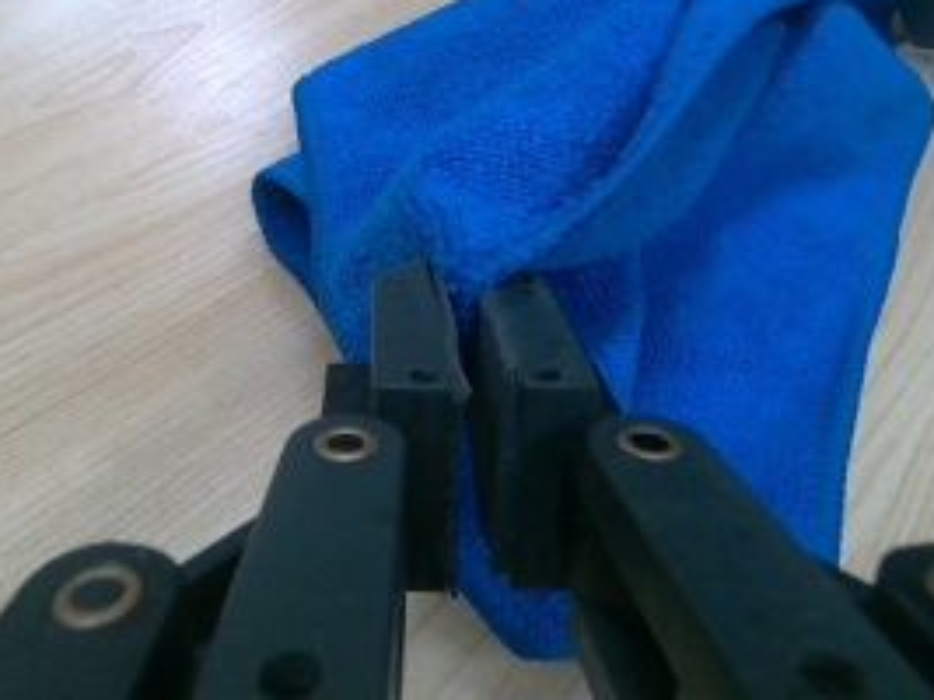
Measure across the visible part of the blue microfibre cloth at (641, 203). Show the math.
Physical size ~ 14.9 cm
Edges: (298, 128), (893, 259)
Apparent size = sqrt((893 - 298)**2 + (259 - 128)**2) = 609 px
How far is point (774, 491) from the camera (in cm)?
13.6
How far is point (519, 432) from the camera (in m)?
0.079
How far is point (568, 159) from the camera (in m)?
0.141
